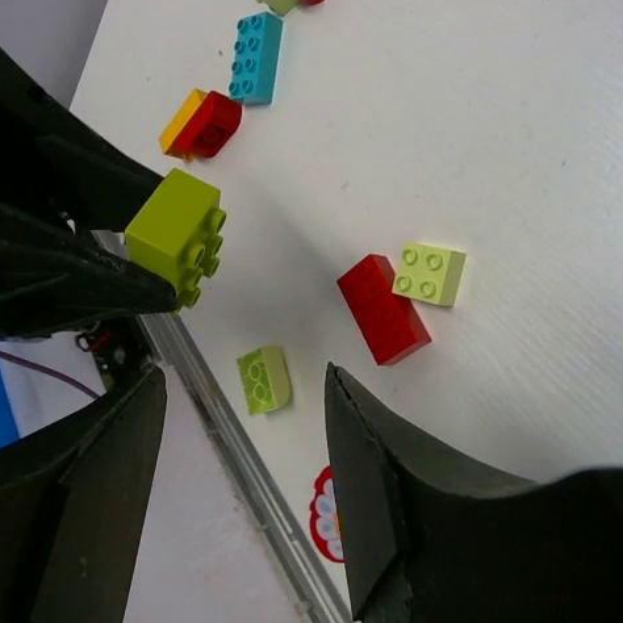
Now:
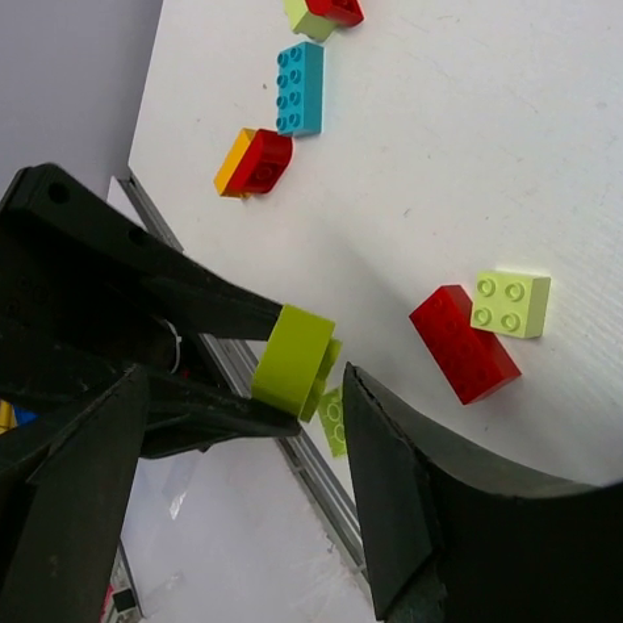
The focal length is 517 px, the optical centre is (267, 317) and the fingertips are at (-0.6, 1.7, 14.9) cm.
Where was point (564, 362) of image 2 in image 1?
[470, 331]
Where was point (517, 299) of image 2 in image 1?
[435, 268]
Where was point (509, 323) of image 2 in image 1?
[426, 290]
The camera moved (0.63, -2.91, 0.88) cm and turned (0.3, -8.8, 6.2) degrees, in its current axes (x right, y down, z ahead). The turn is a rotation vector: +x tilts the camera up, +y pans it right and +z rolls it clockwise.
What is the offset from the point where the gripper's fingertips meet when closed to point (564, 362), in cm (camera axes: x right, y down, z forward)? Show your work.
Same point in image 1: (470, 331)
Lens distortion: small
Without the rotation = (470, 331) rotated by (-0.3, 8.8, -6.2) degrees = (569, 307)
Parallax in y = 307 - 362 = -55 px
Pixels from centre = 307 - 317 = -10 px
Depth = (focal length * move down - pixels from centre * move ahead) / parallax = (517 * (-2.91) - (-10) * 0.88) / (-55) = (-1504.47 - (-8.8)) / (-55) = -1495.67 / (-55) = 27.2 cm
Right of the camera ≈ 15.9 cm
Down from the camera ≈ 2.3 cm
Offset = (right, down, depth) - fingertips = (15.9, 2.3, 27.2) - (-0.6, 1.7, 14.9) = (16.5, 0.6, 12.3) cm
Between the fingers? no
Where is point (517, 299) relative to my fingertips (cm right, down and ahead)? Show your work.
Same point in image 1: (435, 268)
Lens distortion: small
Without the rotation = (435, 268) rotated by (-0.3, 8.8, -6.2) degrees = (521, 244)
Parallax in y = 244 - 299 = -55 px
Pixels from centre = 244 - 317 = -73 px
Depth = (focal length * move down - pixels from centre * move ahead) / parallax = (517 * (-2.91) - (-73) * 0.88) / (-55) = (-1504.47 - (-64.24)) / (-55) = -1440.23 / (-55) = 26.2 cm
Right of the camera ≈ 12.8 cm
Down from the camera ≈ -1.0 cm
Offset = (right, down, depth) - fingertips = (12.8, -1.0, 26.2) - (-0.6, 1.7, 14.9) = (13.4, -2.7, 11.3) cm
Between the fingers? no
